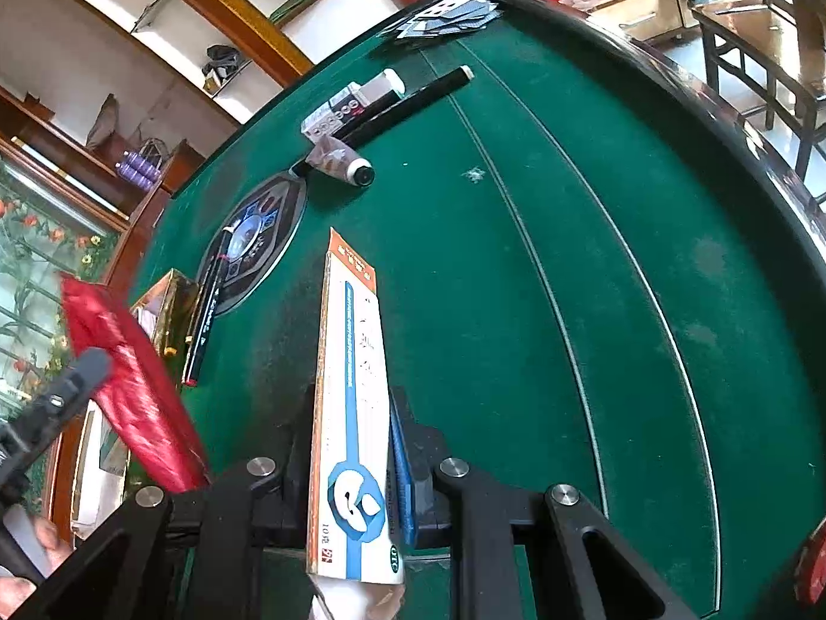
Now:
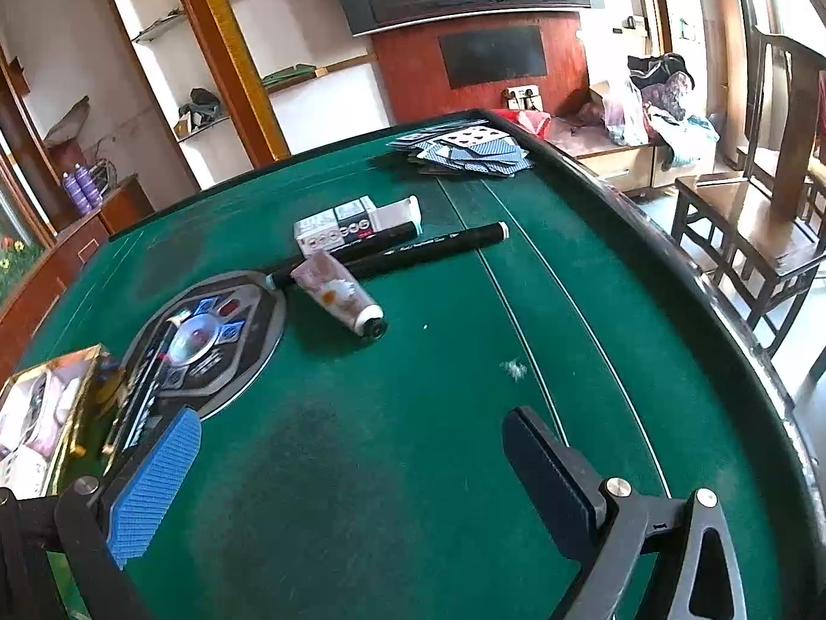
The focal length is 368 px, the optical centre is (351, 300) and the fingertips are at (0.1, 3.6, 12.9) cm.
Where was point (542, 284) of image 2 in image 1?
[503, 105]
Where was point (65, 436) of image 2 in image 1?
[159, 343]
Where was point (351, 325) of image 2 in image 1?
[346, 179]
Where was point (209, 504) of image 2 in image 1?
[258, 348]
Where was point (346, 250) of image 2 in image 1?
[344, 128]
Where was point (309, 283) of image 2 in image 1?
[316, 161]
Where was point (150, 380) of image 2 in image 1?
[214, 277]
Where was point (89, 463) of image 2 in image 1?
[180, 356]
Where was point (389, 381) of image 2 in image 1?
[378, 213]
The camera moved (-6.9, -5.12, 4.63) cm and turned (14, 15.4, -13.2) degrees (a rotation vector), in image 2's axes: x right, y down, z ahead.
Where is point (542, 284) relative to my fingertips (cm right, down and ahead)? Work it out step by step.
Match in image 1: (503, 105)
Lens distortion: too large to triangulate
Estimated depth ≈ 24.2 cm
Right of the camera ≈ 13.9 cm
Down from the camera ≈ -1.2 cm
Offset = (right, down, depth) − fingertips = (13.9, -1.2, 24.2) − (0.1, 3.6, 12.9) = (13.8, -4.8, 11.3) cm
Between the fingers? no
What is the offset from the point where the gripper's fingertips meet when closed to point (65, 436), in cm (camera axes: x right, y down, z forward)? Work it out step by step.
Match in image 1: (159, 343)
Lens distortion: too large to triangulate
Estimated depth ≈ 22.0 cm
Right of the camera ≈ -23.6 cm
Down from the camera ≈ 11.2 cm
Offset = (right, down, depth) − fingertips = (-23.6, 11.2, 22.0) − (0.1, 3.6, 12.9) = (-23.7, 7.6, 9.1) cm
Between the fingers? no
